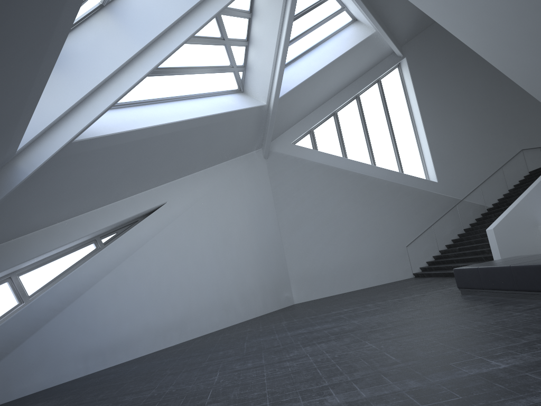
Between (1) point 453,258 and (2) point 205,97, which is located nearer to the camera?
(2) point 205,97

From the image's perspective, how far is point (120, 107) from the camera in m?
11.3

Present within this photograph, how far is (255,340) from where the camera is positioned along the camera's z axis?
9.34 meters

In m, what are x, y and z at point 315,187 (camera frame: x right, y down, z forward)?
(1.76, -0.59, 18.44)

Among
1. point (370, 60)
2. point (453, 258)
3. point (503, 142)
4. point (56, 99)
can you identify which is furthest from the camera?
point (503, 142)

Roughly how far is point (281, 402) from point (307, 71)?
1471 centimetres

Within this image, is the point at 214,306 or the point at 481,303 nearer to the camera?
the point at 481,303

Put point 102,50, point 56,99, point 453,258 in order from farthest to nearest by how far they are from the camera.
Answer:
1. point 453,258
2. point 102,50
3. point 56,99

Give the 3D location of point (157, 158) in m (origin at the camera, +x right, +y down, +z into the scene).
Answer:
(-2.88, -1.12, 11.92)

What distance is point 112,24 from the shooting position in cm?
890

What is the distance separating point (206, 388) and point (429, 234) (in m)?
15.8

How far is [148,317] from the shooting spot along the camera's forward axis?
10.9 metres

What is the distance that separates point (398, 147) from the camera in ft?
68.2

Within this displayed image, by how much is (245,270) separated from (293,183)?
4.67 m

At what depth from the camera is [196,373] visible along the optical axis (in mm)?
6929

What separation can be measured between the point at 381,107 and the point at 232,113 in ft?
29.9

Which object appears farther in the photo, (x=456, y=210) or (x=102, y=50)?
(x=456, y=210)

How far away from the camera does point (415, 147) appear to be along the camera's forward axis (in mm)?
21060

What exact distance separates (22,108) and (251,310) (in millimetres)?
10325

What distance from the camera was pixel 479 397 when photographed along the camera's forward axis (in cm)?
353

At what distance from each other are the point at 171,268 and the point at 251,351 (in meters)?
4.68

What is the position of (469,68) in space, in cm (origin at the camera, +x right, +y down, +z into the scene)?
(942, -637, 2219)

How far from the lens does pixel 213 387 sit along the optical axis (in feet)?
18.8
